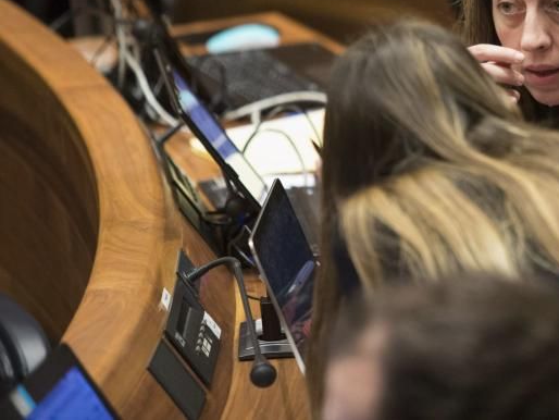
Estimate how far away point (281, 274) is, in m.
6.629
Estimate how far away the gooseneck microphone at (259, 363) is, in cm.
674.1
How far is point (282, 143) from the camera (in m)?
7.207
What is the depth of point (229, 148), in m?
6.928
